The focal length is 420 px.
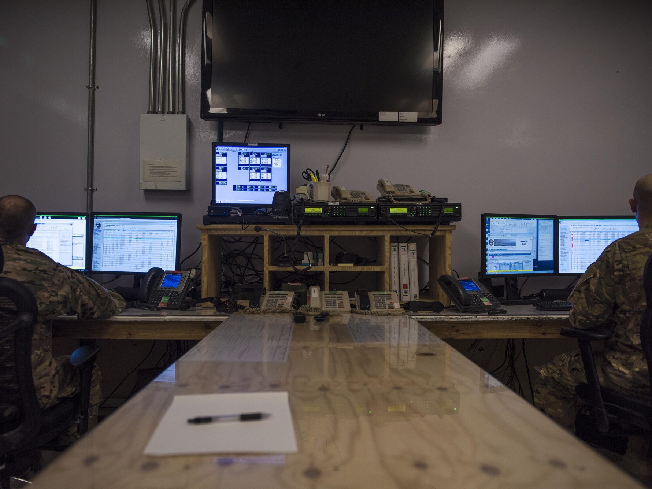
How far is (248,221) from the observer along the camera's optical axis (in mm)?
2028

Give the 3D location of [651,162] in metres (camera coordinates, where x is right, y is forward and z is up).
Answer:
(2.04, 2.65, 0.51)

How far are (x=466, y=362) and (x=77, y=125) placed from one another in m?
2.57

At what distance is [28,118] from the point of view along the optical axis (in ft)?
8.27

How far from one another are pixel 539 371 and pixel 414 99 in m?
1.59

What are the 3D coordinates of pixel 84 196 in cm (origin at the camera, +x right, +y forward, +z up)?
(-144, 253, 28)

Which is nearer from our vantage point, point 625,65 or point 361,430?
point 361,430

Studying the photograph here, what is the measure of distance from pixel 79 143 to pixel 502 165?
255cm

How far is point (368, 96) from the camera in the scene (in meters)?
2.45

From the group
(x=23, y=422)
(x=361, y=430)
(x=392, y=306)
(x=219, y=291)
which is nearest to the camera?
(x=361, y=430)

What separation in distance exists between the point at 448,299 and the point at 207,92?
5.68ft

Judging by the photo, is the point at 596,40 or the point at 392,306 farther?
the point at 596,40

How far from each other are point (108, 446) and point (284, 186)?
184 cm

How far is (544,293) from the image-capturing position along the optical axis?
219 centimetres

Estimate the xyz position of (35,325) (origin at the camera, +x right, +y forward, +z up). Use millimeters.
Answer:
(-958, 1396, -268)

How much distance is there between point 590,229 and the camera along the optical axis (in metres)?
2.29

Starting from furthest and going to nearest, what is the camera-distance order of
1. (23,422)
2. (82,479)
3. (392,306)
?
1. (392,306)
2. (23,422)
3. (82,479)

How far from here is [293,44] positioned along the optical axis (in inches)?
95.1

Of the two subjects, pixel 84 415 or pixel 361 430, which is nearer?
pixel 361 430

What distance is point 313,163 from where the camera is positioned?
100 inches

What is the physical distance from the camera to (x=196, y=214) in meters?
2.54

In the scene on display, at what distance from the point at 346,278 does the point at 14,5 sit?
2552 millimetres

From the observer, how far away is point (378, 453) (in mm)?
538
